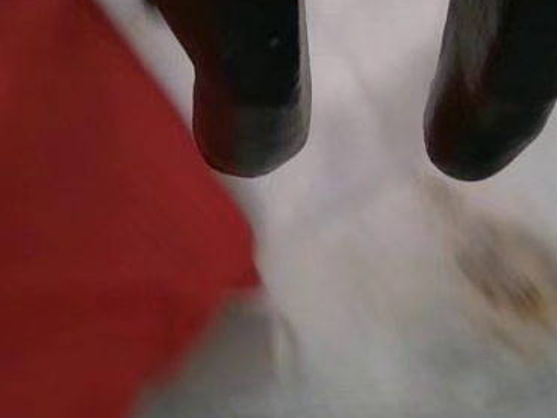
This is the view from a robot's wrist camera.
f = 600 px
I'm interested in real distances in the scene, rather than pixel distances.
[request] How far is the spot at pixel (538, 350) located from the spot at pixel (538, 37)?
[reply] about 69.3 centimetres
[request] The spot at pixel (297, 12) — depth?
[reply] about 6.1 centimetres
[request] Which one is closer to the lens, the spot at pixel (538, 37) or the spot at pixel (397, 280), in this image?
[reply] the spot at pixel (538, 37)
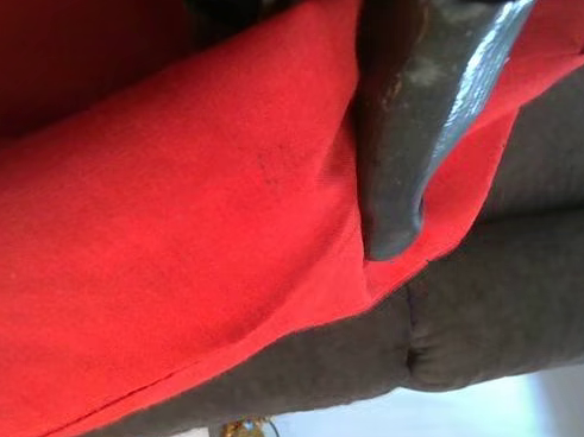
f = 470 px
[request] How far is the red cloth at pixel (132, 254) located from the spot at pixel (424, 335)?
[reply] about 59.9 centimetres
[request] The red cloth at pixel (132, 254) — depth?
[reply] about 5.7 centimetres
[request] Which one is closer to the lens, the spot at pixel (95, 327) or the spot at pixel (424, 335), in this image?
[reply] the spot at pixel (95, 327)
